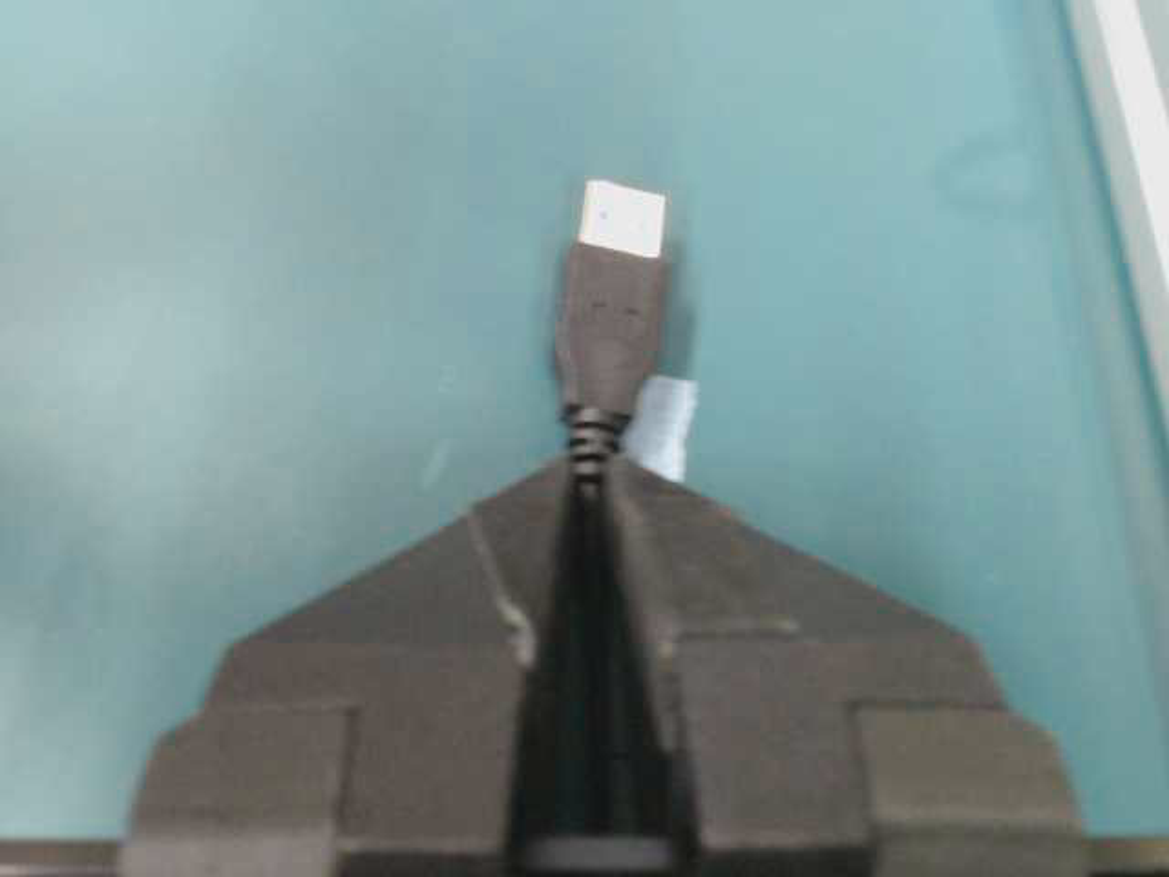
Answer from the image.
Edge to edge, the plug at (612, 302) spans 1.4 cm.
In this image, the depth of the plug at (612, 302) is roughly 16.5 cm.
